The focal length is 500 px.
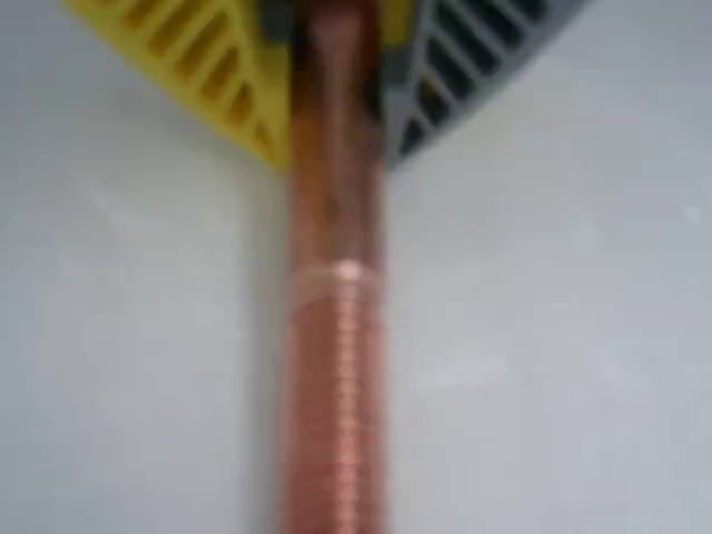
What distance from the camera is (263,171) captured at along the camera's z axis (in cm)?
11.7

